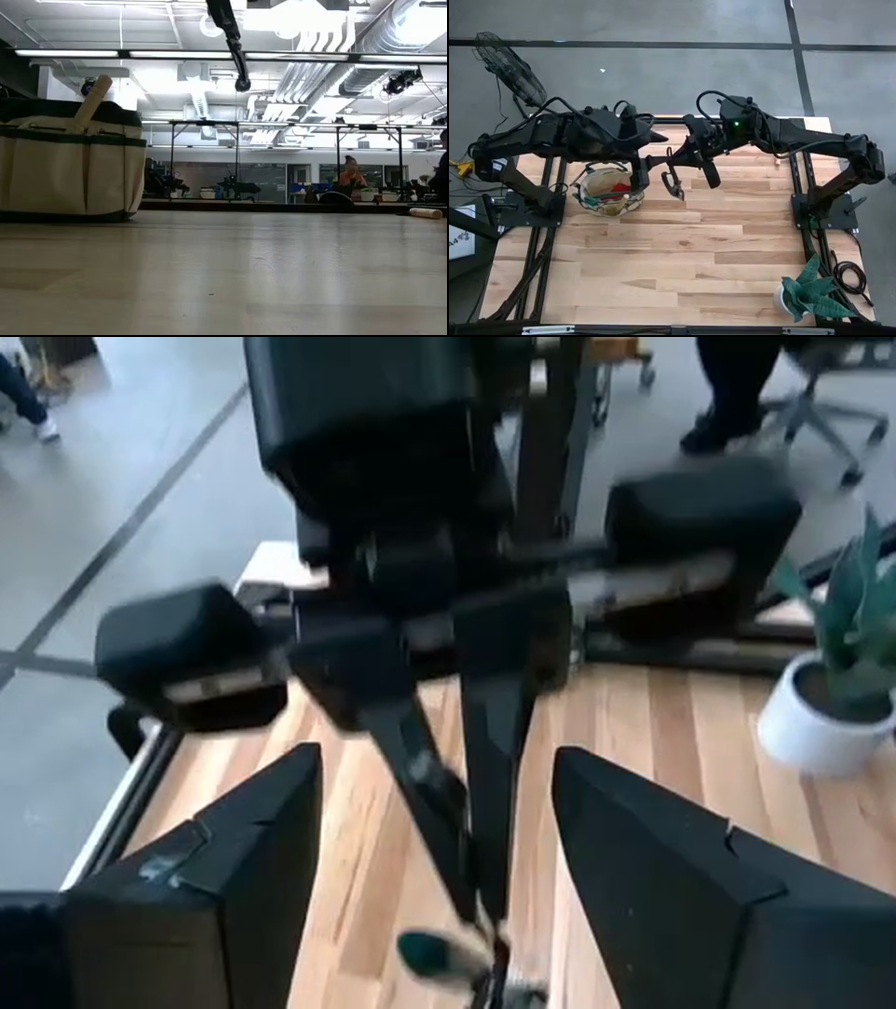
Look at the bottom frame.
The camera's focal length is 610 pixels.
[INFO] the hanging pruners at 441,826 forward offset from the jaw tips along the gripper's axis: 2.8 centimeters.
